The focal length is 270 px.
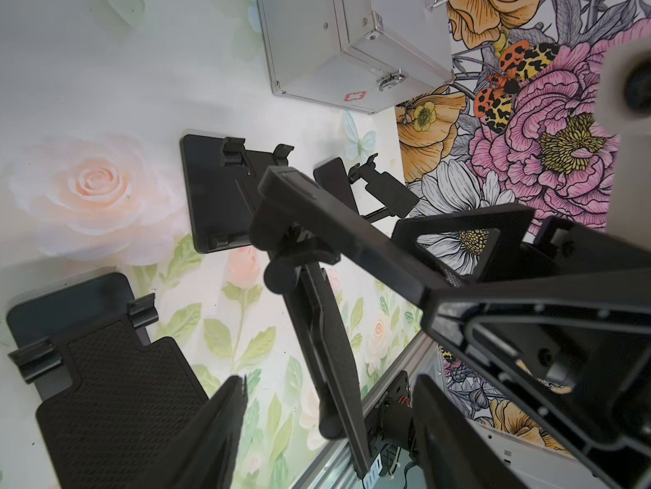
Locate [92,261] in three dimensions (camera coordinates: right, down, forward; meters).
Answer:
(-0.193, 0.013, 0.232)

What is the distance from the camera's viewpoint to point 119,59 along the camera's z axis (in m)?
0.248

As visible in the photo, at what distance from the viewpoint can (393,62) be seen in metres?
0.332

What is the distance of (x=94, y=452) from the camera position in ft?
0.484

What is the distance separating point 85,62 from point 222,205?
0.507ft

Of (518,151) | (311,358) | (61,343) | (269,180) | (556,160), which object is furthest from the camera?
(518,151)

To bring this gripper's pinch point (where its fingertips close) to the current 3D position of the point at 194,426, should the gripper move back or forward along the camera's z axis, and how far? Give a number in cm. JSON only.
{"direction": "back", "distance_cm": 2.9}

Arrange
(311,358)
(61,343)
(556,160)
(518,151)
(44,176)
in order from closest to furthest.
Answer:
(311,358)
(61,343)
(44,176)
(556,160)
(518,151)

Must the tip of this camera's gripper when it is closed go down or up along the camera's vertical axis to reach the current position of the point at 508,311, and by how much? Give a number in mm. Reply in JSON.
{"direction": "up", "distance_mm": 28}

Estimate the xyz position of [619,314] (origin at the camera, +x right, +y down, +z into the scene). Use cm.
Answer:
(9.1, 2.0, 8.3)

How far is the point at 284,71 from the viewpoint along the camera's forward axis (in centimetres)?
35.3

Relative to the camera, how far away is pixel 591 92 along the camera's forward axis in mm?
464

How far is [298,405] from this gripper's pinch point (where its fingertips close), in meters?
0.331

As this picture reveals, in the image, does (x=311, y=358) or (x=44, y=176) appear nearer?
(x=311, y=358)

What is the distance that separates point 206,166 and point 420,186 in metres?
0.557

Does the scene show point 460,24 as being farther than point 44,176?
Yes

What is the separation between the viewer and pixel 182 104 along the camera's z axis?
28.6 cm

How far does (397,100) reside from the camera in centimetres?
48.1

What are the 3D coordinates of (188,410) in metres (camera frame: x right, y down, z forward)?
(-0.085, 0.097, 0.175)

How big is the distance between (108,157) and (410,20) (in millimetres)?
352

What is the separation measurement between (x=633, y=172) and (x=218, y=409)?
0.578ft

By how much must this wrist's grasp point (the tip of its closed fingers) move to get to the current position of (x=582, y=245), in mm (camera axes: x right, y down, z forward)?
(116, -47, 26)

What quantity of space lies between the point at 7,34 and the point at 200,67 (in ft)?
0.469

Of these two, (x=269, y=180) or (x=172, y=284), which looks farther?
(x=172, y=284)

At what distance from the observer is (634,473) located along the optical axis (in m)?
0.082

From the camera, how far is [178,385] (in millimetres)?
182

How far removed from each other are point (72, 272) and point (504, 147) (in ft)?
2.319
